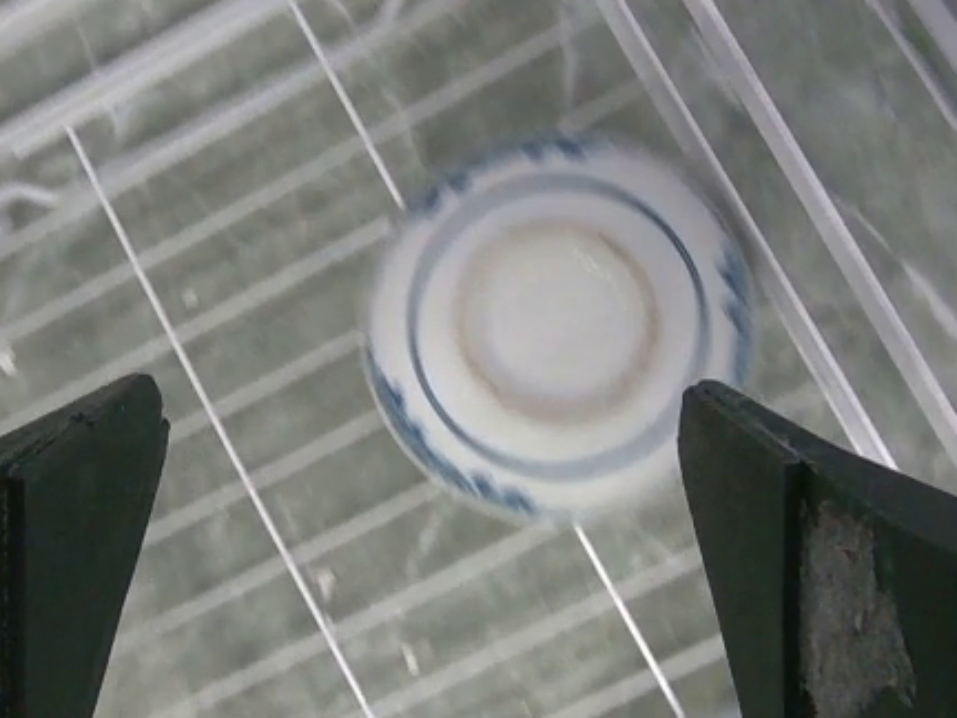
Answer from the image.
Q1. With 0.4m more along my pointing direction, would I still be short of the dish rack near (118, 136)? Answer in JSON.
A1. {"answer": false}

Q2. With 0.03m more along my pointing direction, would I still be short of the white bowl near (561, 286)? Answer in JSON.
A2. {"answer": true}

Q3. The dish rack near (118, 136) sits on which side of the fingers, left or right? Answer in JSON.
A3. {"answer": "left"}

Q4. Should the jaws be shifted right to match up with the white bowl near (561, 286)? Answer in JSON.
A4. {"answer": true}

